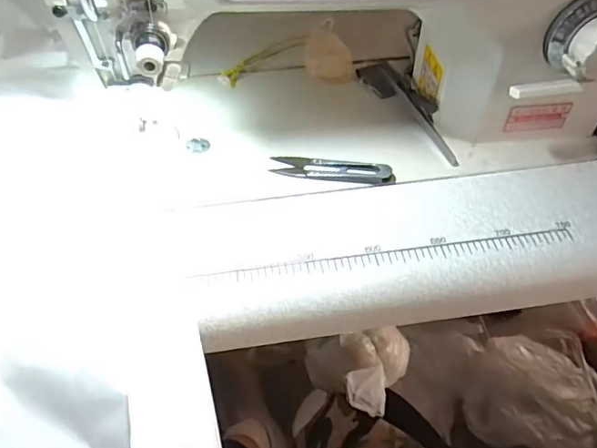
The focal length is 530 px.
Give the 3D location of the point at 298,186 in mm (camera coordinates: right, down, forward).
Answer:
(0, -31, 428)

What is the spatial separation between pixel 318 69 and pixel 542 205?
0.23 m

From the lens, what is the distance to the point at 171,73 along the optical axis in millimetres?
394

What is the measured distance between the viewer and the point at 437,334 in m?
0.88

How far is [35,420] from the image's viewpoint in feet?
0.98

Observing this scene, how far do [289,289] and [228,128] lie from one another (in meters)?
0.18

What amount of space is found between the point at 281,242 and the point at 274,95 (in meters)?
0.18

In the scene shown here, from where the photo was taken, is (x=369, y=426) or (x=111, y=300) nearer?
(x=111, y=300)

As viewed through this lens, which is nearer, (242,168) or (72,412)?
(72,412)

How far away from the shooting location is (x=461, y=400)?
868 mm

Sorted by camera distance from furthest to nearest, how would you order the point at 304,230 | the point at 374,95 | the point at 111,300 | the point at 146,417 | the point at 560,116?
the point at 374,95 → the point at 560,116 → the point at 304,230 → the point at 111,300 → the point at 146,417

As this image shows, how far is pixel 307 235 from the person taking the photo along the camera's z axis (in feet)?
1.30

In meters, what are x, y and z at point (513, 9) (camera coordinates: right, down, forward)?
(0.151, -0.150, 0.367)

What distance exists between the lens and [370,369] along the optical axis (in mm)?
506

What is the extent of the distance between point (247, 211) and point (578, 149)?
11.32 inches

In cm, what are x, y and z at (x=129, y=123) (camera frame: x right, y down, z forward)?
(-14.0, -8.3, 43.7)

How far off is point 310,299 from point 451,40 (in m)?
0.23

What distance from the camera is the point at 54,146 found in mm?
401

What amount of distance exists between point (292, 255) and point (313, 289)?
3.1 centimetres

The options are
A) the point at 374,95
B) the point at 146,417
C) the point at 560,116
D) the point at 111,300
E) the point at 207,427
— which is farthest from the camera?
the point at 374,95

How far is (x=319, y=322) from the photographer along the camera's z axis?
0.37 m

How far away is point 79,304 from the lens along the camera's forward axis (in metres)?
0.33

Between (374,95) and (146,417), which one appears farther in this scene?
(374,95)
